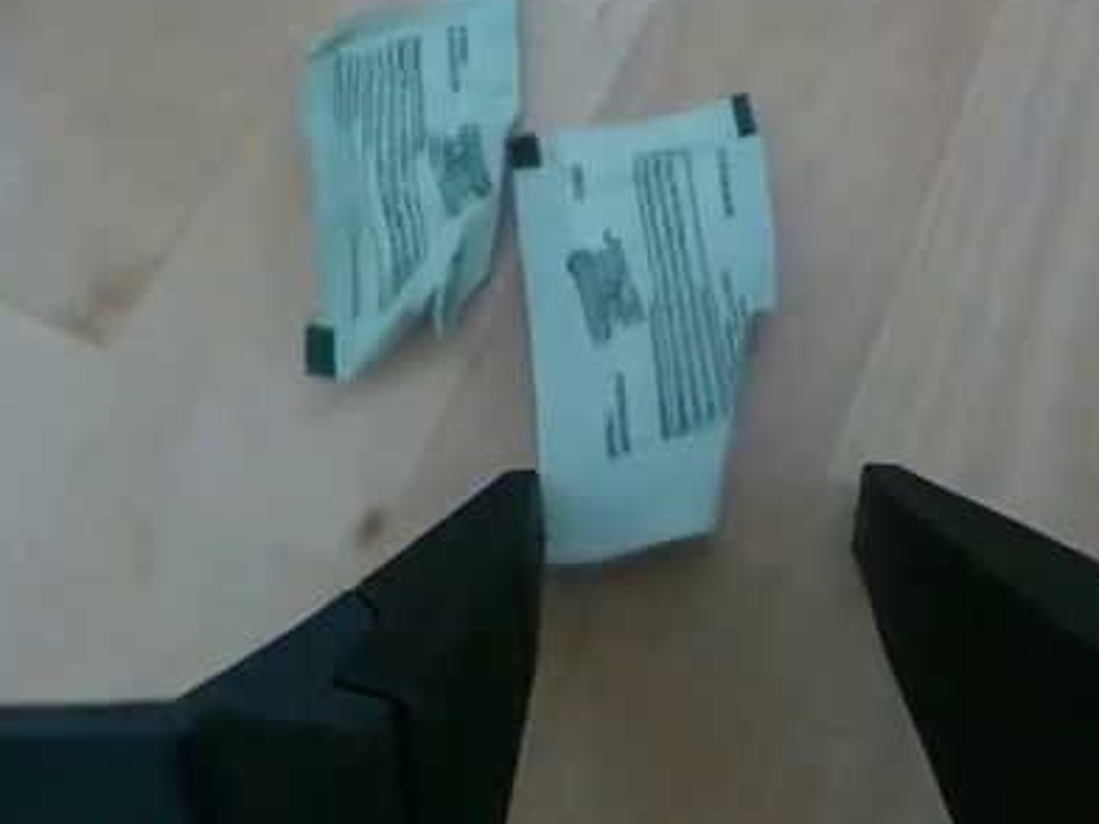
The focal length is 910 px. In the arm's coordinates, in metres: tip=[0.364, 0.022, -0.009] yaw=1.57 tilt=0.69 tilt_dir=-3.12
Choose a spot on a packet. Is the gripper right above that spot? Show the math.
Packet: pixel (651, 312)
Where the gripper would land: (694, 497)
Offset right in the picture ≈ -0.005 m
Offset up in the picture ≈ 0.023 m
Picture right, in the arm's axes = (cos(yaw), sin(yaw)) = (cos(1.57), sin(1.57)) = (0.001, 1.000)
Picture up, in the arm's axes = (-sin(yaw), cos(yaw)) = (-1.000, 0.001)
Move = offset right * picture right + offset up * picture up = -0.005 * (0.001, 1.000) + 0.023 * (-1.000, 0.001) = (-0.023, -0.005) m
Goal = tip + move = (0.364, 0.022) + (-0.023, -0.005) = (0.341, 0.017) m
Length of the move = sqrt((-0.023)^2 + (-0.005)^2) = 0.024 m
Lined up (within 0.02 m)? 0.024 >= 0.02, so no
